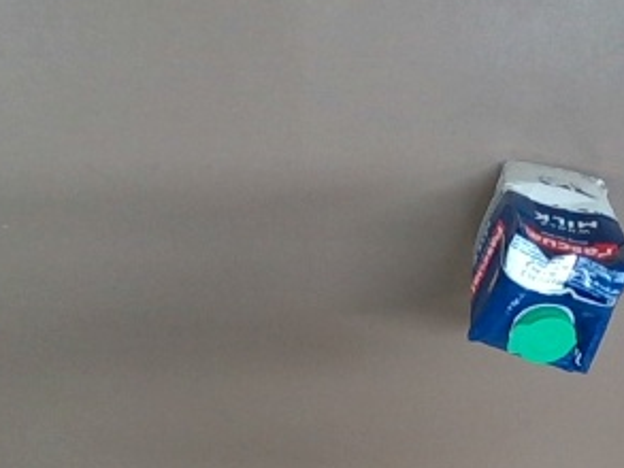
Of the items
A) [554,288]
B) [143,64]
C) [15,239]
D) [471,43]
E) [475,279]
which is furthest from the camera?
[15,239]

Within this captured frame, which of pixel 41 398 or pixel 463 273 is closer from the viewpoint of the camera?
pixel 463 273

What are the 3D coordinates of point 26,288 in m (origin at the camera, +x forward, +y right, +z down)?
(0.665, -0.216, 0.043)

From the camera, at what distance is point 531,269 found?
15.41 inches

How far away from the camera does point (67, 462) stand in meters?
0.688

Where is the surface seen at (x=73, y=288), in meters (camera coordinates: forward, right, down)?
(0.658, -0.180, 0.042)

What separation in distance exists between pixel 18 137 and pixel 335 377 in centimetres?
29.5

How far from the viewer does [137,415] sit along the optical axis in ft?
2.197

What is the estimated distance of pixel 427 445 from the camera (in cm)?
63.4

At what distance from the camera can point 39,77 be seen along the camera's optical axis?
63.2 centimetres

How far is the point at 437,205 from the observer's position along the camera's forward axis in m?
0.599

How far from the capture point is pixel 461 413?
0.625 meters

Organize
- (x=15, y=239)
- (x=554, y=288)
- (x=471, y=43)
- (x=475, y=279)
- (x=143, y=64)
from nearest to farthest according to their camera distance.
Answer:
(x=554, y=288)
(x=475, y=279)
(x=471, y=43)
(x=143, y=64)
(x=15, y=239)

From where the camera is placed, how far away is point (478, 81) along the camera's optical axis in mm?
578

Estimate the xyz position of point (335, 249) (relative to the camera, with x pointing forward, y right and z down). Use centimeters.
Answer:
(61.8, 1.9, 1.2)

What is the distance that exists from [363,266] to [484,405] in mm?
143

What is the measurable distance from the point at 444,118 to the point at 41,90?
293 mm

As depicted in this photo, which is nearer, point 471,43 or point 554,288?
point 554,288

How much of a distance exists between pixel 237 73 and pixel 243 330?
7.56 inches

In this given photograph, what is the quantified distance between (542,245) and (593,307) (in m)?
0.044

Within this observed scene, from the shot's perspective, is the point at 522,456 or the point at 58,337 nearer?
the point at 522,456

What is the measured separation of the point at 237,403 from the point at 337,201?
7.08 inches

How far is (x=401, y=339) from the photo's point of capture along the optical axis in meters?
0.622
